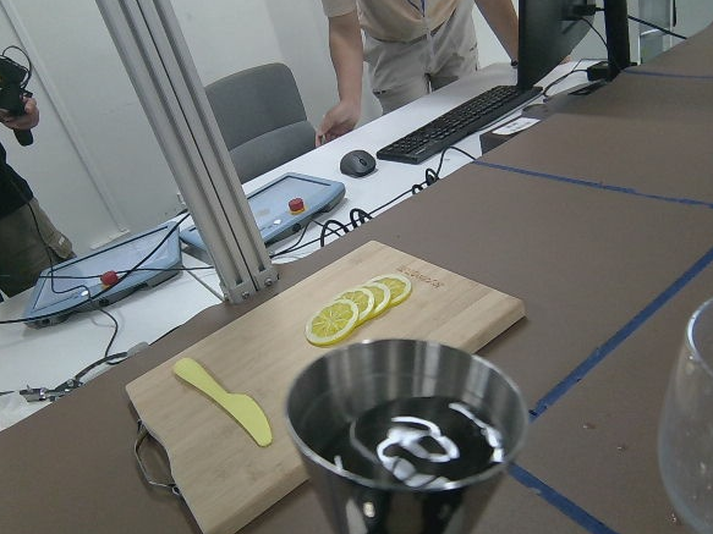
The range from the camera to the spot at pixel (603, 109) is 92.9 cm.
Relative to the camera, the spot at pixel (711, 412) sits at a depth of 17.6 cm.
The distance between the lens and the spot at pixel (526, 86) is 100.3 cm.
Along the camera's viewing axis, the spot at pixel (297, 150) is 226.3 cm out.
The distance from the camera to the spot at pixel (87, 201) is 237.8 cm.
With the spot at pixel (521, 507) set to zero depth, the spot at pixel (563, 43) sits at 74.8 cm.
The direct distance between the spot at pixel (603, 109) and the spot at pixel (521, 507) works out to 75.6 cm.
